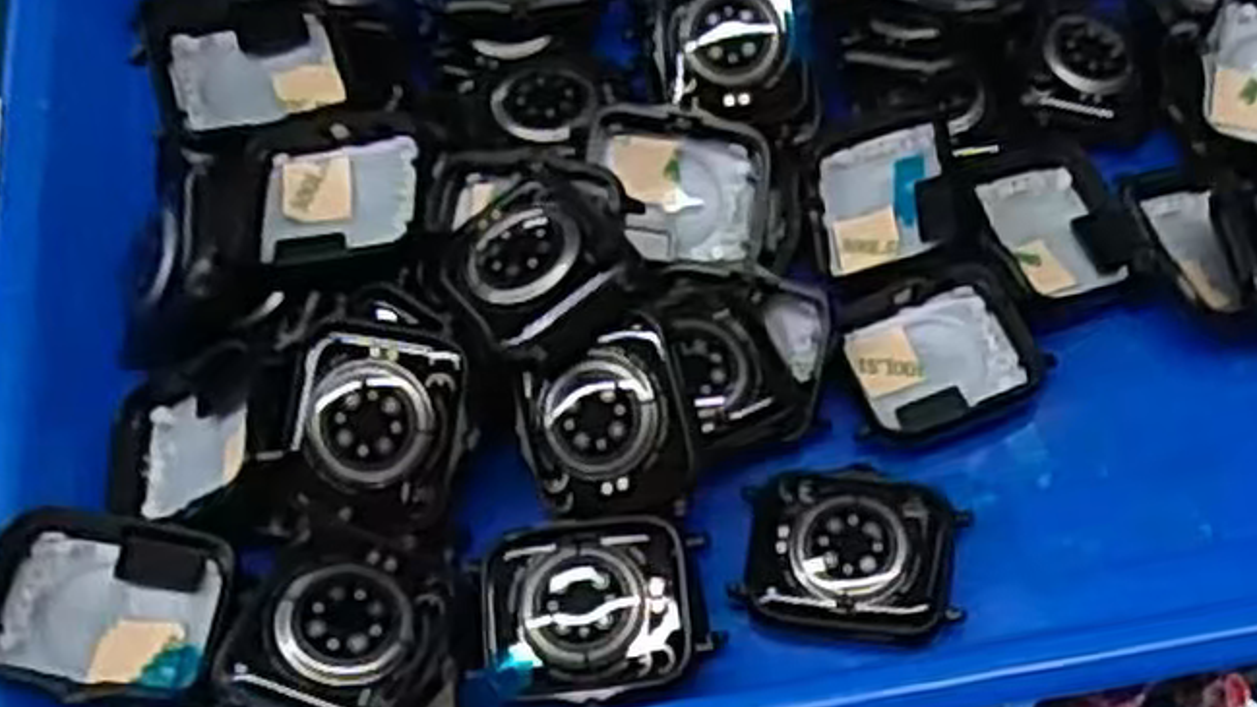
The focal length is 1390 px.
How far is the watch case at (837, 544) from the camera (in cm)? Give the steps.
Endpoints: (745, 555), (956, 555)
True span ≈ 4.4 cm
Apparent span = 956 - 745 = 211 px
Distance = focal length × true span / apparent span = 1390 × 4.4 / 211 = 29.0 cm
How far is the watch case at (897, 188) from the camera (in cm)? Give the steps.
Endpoints: (809, 217), (957, 179)
True span ≈ 3.6 cm
Apparent span = √((957 - 809)² + (217 - 179)²) = 153 px
Distance = focal length × true span / apparent span = 1390 × 3.6 / 153 = 32.7 cm
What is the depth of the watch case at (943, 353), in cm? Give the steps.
Endpoints: (856, 391), (1021, 313)
True span ≈ 4.1 cm
Apparent span = √((1021 - 856)² + (391 - 313)²) = 183 px
Distance = focal length × true span / apparent span = 1390 × 4.1 / 183 = 31.1 cm
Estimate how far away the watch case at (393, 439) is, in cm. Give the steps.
Endpoints: (382, 325), (383, 530)
True span ≈ 4.1 cm
Apparent span = √((383 - 382)² + (530 - 325)²) = 205 px
Distance = focal length × true span / apparent span = 1390 × 4.1 / 205 = 27.8 cm
